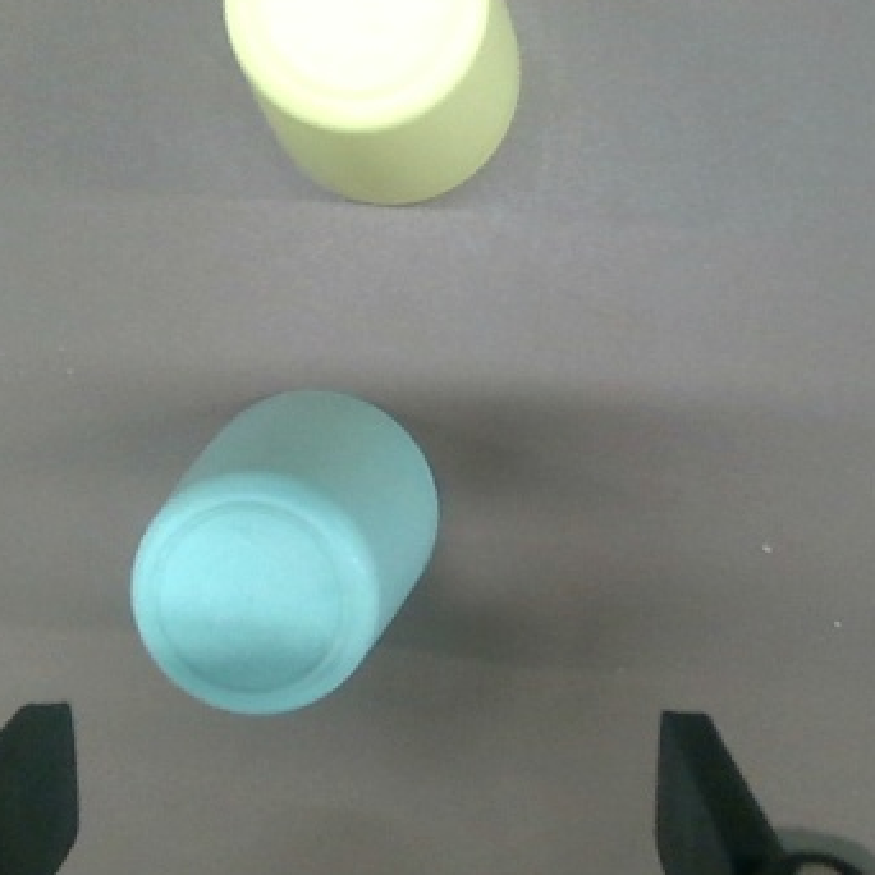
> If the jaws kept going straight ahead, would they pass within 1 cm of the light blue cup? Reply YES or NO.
NO
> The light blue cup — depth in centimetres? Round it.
22 cm
